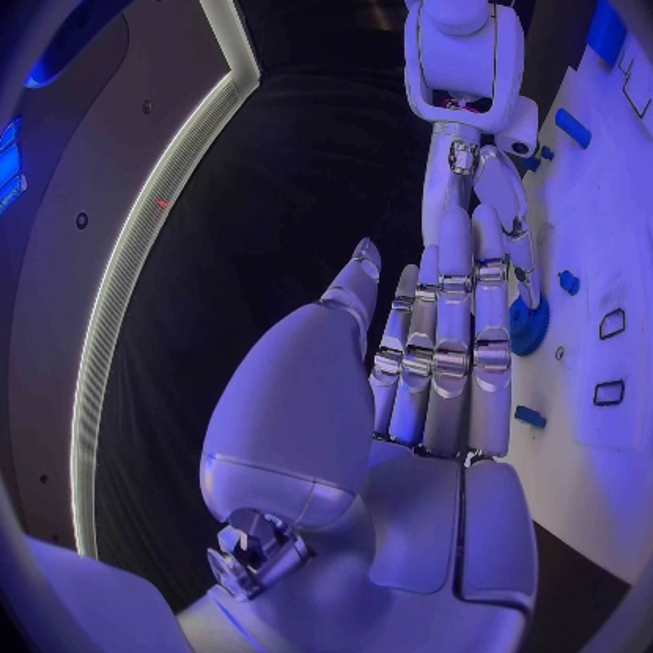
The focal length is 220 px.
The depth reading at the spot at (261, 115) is thirty-nine inches.
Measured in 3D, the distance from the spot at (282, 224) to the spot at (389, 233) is sixteen inches.
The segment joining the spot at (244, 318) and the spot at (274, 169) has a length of twenty-two inches.
